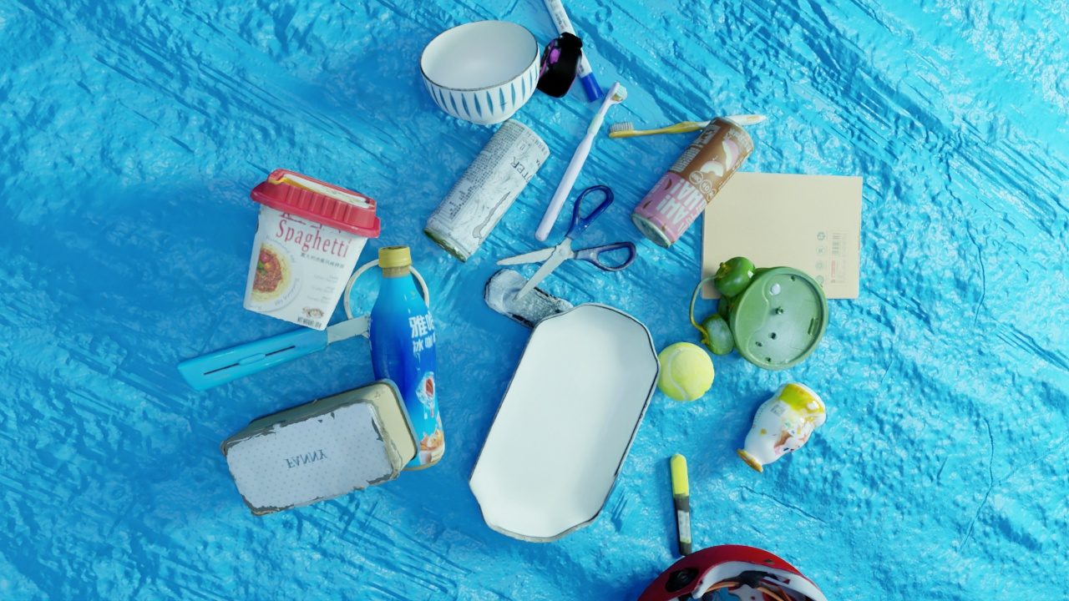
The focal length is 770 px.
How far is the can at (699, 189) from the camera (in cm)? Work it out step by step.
Endpoints: (741, 125), (646, 236)
Physical span ≈ 15.9 cm
Span in pixels = √((741 - 646)² + (236 - 125)²) = 146 px
Distance from the camera = focal length · physical span / span in pixels = 770 · 15.9 / 146 = 83.9 cm
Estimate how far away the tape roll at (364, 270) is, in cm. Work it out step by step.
Endpoints: (344, 310), (420, 274)
Physical span ≈ 8.7 cm
Span in pixels = √((420 - 344)² + (310 - 274)²) = 84 px
Distance from the camera = focal length · physical span / span in pixels = 770 · 8.7 / 84 = 79.7 cm
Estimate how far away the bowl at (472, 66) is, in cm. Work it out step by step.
Endpoints: (419, 64), (539, 64)
Physical span ≈ 11.9 cm
Span in pixels = 539 - 419 = 120 px
Distance from the camera = focal length · physical span / span in pixels = 770 · 11.9 / 120 = 76.4 cm
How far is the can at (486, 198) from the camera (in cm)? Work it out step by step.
Endpoints: (532, 130), (442, 247)
Physical span ≈ 15.1 cm
Span in pixels = √((532 - 442)² + (247 - 130)²) = 148 px
Distance from the camera = focal length · physical span / span in pixels = 770 · 15.1 / 148 = 78.6 cm
